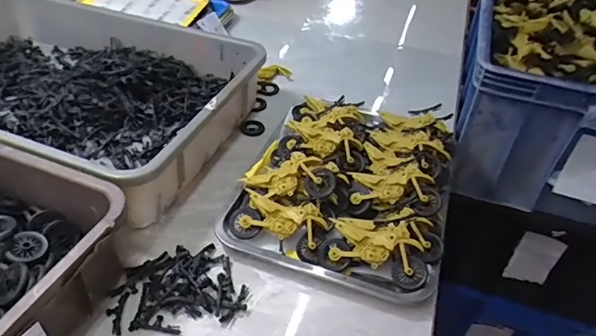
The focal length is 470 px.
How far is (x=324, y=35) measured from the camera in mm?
1191

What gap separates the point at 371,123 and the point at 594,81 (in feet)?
1.031

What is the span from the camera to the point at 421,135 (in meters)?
0.646

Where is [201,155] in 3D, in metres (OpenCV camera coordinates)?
(-0.132, -0.018, 0.647)

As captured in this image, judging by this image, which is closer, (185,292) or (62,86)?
(185,292)

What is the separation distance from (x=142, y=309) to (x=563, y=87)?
59.0 cm

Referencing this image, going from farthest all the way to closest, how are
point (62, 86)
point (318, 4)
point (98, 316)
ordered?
point (318, 4), point (62, 86), point (98, 316)

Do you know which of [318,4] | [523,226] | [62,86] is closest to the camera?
[62,86]

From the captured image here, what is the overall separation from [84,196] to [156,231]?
0.104 m

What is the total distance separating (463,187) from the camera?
78.2cm

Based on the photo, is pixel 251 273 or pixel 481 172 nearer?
pixel 251 273

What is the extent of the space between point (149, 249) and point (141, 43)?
0.410 metres

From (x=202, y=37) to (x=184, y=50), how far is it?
0.165ft

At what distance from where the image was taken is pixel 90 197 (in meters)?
0.486

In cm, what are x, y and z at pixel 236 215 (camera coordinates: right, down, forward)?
(-7.4, 5.7, 56.5)

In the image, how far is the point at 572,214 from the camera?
75.0 centimetres

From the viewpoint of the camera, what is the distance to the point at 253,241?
55.7cm

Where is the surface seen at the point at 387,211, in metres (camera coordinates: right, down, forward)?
(0.108, 0.053, 0.570)

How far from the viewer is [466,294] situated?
93.9 cm

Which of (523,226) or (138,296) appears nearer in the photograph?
(138,296)

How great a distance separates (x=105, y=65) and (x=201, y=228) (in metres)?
0.333

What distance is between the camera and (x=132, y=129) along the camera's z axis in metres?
0.697

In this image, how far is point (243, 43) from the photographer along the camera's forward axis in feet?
2.416
